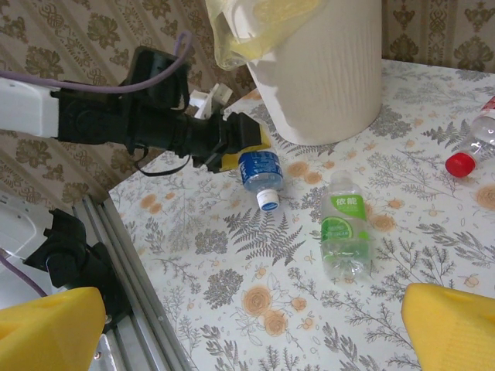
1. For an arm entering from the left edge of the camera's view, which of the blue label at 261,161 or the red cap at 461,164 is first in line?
The blue label.
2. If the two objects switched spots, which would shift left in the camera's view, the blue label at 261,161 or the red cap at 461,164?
The red cap.
